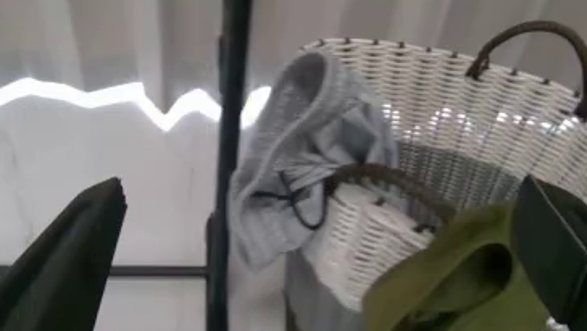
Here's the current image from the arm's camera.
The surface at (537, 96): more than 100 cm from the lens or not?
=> nope
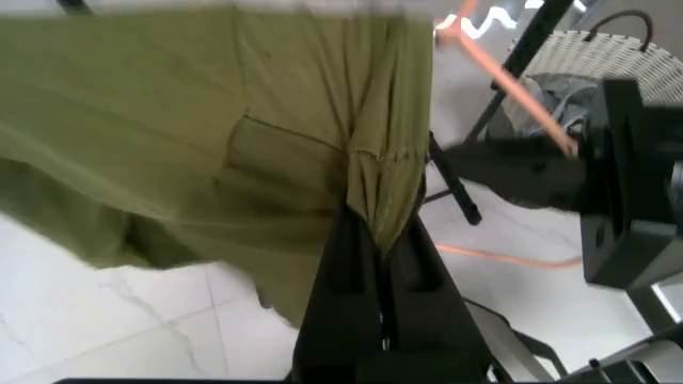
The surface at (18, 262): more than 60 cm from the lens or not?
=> yep
